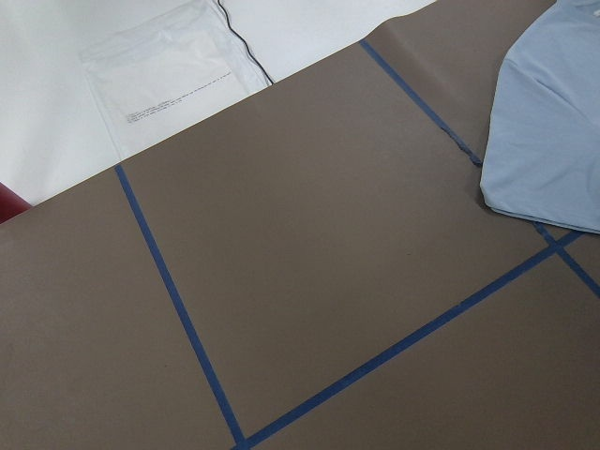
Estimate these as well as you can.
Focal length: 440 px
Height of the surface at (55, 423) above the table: 0 millimetres.
